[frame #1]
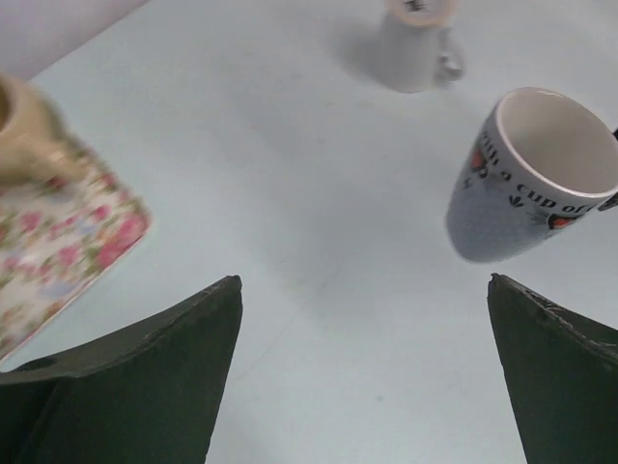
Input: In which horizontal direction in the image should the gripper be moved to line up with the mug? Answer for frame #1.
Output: right
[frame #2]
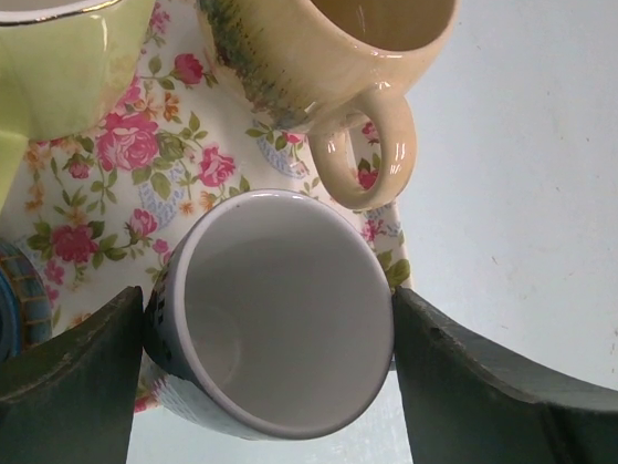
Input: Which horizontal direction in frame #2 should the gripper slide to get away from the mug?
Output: right
